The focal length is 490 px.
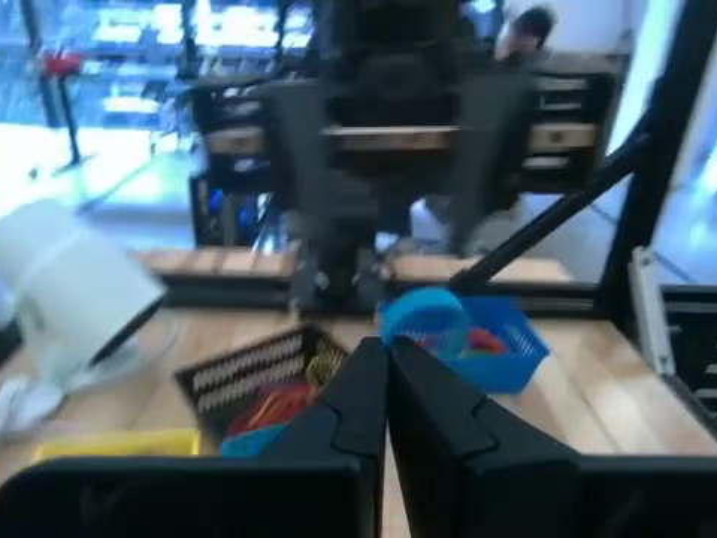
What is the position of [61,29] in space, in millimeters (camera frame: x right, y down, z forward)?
(-2358, -1907, 3758)

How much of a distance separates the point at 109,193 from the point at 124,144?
786 millimetres

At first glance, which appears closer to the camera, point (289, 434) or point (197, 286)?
point (289, 434)

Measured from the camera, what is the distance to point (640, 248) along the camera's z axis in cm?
59.6

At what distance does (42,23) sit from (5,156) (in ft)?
3.641

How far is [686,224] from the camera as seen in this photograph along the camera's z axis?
10.816 feet

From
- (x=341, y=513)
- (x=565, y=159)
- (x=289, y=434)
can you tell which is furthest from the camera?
(x=565, y=159)

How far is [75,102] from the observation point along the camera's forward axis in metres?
3.962

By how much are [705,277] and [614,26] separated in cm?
208.6

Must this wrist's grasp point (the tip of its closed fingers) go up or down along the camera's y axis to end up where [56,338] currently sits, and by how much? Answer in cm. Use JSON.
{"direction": "down", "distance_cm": 4.6}

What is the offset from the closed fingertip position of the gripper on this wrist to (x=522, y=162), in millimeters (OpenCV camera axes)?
(61, -64, 93)

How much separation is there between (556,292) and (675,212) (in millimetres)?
3498

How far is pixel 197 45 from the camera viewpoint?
3.791 meters

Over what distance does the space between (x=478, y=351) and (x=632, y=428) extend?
6.35 inches

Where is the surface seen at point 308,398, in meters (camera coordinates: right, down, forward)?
(-0.049, 0.126, 0.470)

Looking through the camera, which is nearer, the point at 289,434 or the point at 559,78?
the point at 289,434

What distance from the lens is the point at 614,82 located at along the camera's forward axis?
19.5 centimetres

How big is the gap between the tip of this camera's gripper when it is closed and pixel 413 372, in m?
0.025

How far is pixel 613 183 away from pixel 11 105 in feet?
16.233

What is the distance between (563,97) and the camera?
0.201 metres

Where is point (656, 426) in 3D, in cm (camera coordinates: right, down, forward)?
(28.9, 15.3, 47.2)

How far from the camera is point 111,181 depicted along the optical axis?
3.693m

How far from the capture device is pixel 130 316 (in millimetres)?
446

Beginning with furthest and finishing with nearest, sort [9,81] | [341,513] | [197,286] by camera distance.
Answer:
[9,81] > [197,286] > [341,513]

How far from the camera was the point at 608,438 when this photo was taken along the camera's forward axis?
17.90 inches

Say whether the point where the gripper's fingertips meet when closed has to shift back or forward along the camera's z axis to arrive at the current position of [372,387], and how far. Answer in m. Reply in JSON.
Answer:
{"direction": "back", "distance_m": 0.031}

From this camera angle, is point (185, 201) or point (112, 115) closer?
point (185, 201)
